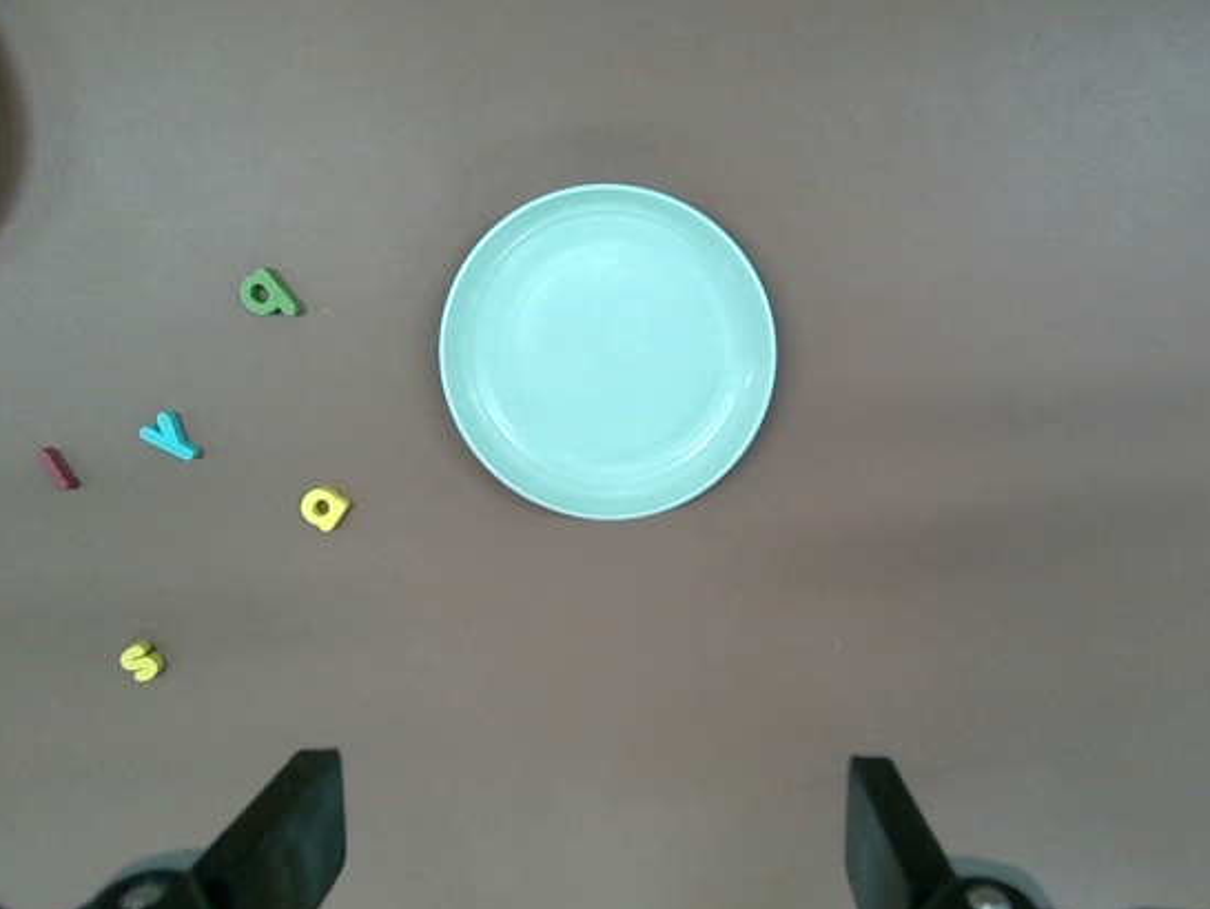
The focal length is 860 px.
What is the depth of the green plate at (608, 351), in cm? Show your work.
True span ≈ 19.9 cm
Opposite edges: (439, 352), (776, 352)
Span in the image = 776 − 439 = 337 px
Depth = focal length × true span ÷ span in the image = 860 × 19.9 ÷ 337 = 50.8 cm
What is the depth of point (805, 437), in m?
0.545
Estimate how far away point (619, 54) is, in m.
0.490
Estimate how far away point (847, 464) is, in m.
0.549
